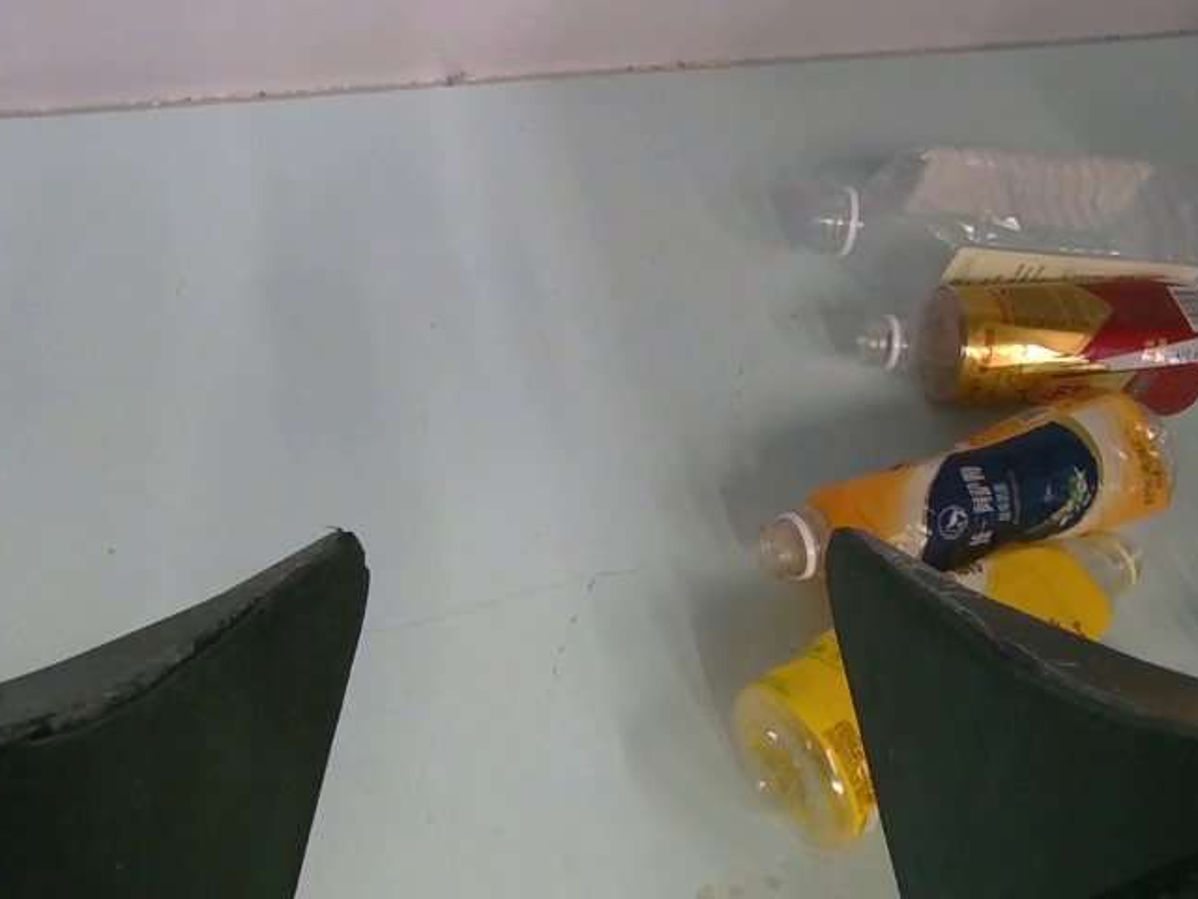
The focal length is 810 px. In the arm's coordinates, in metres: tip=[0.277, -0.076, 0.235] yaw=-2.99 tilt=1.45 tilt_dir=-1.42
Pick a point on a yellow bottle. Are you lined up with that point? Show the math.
Yellow bottle: at (1060, 472)
Where the gripper would land if lowered vertically: (565, 780)
Error right in the picture ≈ 0.228 m
Error up in the picture ≈ 0.128 m
Picture right, in the arm's axes = (cos(yaw), sin(yaw)) = (cos(-2.99), sin(-2.99)) = (-0.989, -0.151)
Picture up, in the arm's axes = (-sin(yaw), cos(yaw)) = (0.151, -0.989)
Move = error right · picture right + error up · picture up = 0.228 · (-0.989, -0.151) + 0.128 · (0.151, -0.989) = (-0.206, -0.161) m
Goal = tip + move = (0.277, -0.076) + (-0.206, -0.161) = (0.071, -0.237) m
Length of the move = √((-0.206)² + (-0.161)²) = 0.261 m
Lined up (within 0.02 m)? 0.261 ≥ 0.02, so no
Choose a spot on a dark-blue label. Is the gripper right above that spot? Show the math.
Dark-blue label: at (1011, 495)
Where the gripper would land if lowered vertically: (565, 780)
Error right in the picture ≈ 0.201 m
Error up in the picture ≈ 0.116 m
Picture right, in the arm's axes = (cos(yaw), sin(yaw)) = (cos(-2.99), sin(-2.99)) = (-0.989, -0.151)
Picture up, in the arm's axes = (-sin(yaw), cos(yaw)) = (0.151, -0.989)
Move = error right · picture right + error up · picture up = 0.201 · (-0.989, -0.151) + 0.116 · (0.151, -0.989) = (-0.181, -0.145) m
Goal = tip + move = (0.277, -0.076) + (-0.181, -0.145) = (0.096, -0.221) m
Length of the move = √((-0.181)² + (-0.145)²) = 0.232 m
Lined up (within 0.02 m)? 0.232 ≥ 0.02, so no
